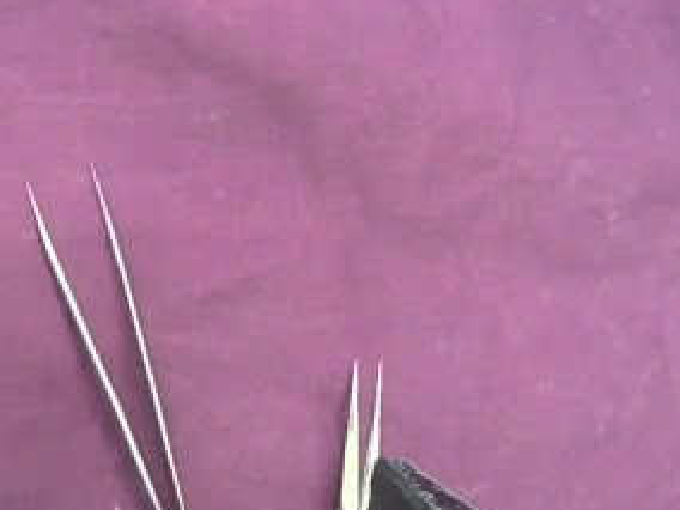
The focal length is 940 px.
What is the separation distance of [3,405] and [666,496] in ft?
0.58

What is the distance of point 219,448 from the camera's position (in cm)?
21.5

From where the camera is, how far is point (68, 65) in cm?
21.5

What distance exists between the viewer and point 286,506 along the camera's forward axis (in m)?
0.22

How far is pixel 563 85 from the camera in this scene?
10.50 inches

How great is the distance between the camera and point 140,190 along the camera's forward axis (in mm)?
217

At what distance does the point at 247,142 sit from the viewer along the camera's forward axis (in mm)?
229

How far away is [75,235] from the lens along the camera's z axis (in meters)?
0.21

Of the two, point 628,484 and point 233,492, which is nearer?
point 233,492

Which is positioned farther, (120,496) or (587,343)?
(587,343)

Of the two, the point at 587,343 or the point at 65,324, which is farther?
the point at 587,343

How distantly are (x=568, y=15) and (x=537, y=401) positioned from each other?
10.6cm

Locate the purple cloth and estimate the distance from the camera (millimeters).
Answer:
(575, 101), 267 millimeters

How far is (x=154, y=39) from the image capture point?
0.22m

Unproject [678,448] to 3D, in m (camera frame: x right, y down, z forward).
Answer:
(0.091, 0.053, 0.263)

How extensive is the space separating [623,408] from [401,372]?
65 millimetres

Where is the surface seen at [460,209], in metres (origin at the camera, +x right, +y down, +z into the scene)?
(0.030, -0.011, 0.249)

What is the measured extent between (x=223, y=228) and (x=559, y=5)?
11.6cm
